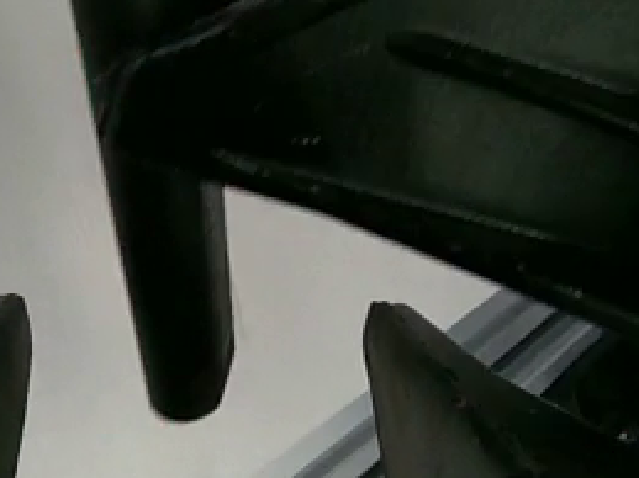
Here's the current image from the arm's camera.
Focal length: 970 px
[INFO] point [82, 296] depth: 31.0 cm
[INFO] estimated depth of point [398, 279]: 41.5 cm
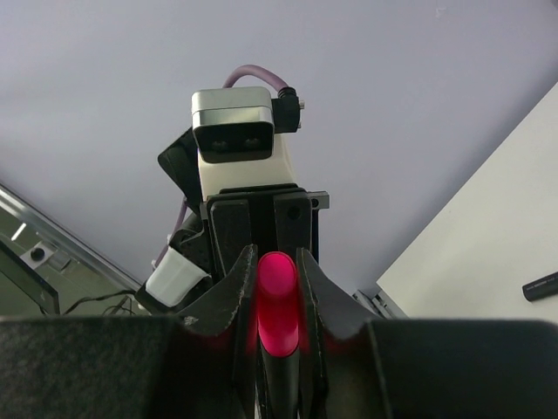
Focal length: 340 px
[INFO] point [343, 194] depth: 73.4 cm
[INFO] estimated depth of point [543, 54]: 71.1 cm
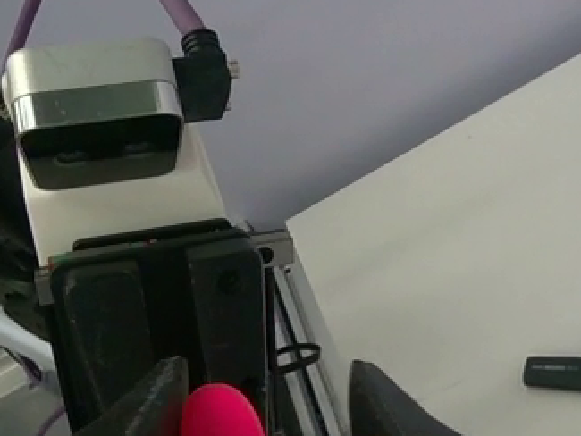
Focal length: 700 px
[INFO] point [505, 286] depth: 58.2 cm
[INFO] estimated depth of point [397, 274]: 64.4 cm
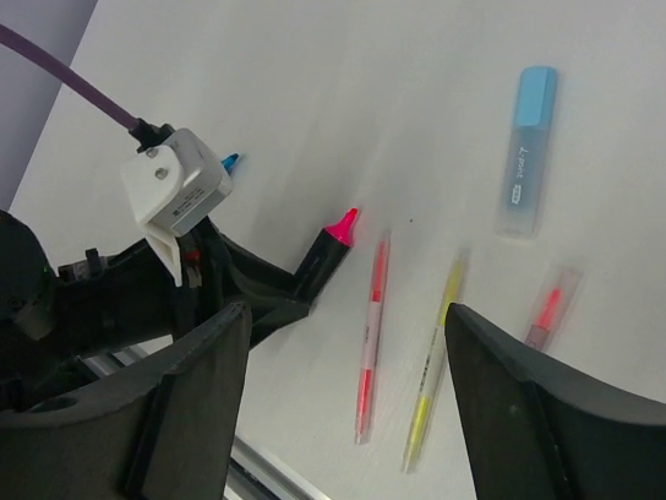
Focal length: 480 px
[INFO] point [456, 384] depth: 13.5 cm
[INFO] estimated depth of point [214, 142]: 47.4 cm
